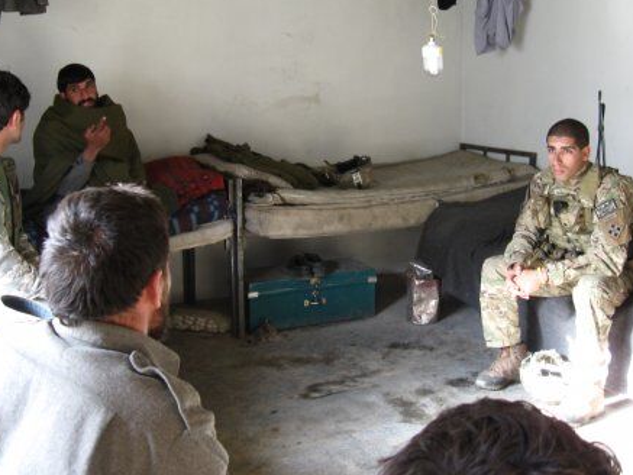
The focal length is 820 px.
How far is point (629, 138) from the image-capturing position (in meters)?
4.64

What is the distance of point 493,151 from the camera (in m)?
5.66

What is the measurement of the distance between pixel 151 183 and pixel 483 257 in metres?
1.77

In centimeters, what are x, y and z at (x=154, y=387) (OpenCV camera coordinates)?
(-26, 24, 134)

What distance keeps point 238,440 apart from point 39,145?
176 cm

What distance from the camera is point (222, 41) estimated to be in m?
4.97

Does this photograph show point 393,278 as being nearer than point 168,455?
No

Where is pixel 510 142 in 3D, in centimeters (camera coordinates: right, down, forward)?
(132, -65, 557)

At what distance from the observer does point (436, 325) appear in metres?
4.71

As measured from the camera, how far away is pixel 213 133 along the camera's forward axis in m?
5.05

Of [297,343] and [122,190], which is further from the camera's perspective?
[297,343]

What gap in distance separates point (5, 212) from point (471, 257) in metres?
2.40

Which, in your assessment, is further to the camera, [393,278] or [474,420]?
[393,278]

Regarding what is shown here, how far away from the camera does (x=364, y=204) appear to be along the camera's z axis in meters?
4.69

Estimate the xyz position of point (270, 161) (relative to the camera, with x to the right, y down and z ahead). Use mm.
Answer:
(-267, -439, 4730)

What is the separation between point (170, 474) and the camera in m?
1.34

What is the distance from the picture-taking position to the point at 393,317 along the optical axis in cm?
487

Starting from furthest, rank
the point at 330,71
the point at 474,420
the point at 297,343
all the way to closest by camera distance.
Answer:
the point at 330,71, the point at 297,343, the point at 474,420

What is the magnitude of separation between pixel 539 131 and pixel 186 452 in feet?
14.5

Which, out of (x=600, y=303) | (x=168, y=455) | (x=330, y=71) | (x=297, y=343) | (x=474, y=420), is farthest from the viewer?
(x=330, y=71)

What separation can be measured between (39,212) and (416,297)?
6.89ft

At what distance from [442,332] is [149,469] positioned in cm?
342

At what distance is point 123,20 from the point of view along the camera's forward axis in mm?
4642
